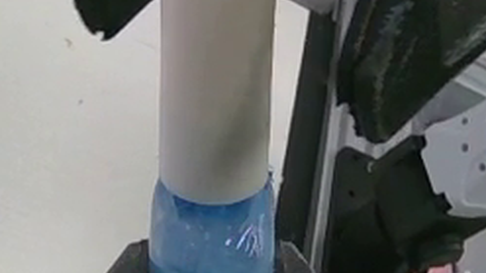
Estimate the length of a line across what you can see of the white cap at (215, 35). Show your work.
Actual span ≈ 1.4 cm
Endpoints: (162, 35), (272, 35)
Span in pixels = 272 − 162 = 110 px
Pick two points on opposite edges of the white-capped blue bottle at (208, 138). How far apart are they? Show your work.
Actual span ≈ 1.5 cm
Endpoints: (161, 138), (267, 140)
Span in pixels = √((267 − 161)² + (140 − 138)²) = 106 px
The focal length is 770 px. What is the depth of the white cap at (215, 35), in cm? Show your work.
Distance from the camera = focal length × actual span / span in pixels = 770 × 1.4 / 110 = 9.8 cm
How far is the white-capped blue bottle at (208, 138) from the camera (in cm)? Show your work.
Distance from the camera = focal length × actual span / span in pixels = 770 × 1.5 / 106 = 10.9 cm
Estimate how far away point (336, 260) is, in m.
0.639
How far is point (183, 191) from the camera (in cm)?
11.3
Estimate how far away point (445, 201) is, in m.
0.524
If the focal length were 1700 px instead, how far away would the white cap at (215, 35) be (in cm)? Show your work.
Distance from the camera = focal length × actual span / span in pixels = 1700 × 1.4 / 110 = 21.6 cm
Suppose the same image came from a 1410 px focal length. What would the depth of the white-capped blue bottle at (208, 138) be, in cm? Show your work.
Distance from the camera = focal length × actual span / span in pixels = 1410 × 1.5 / 106 = 20.0 cm
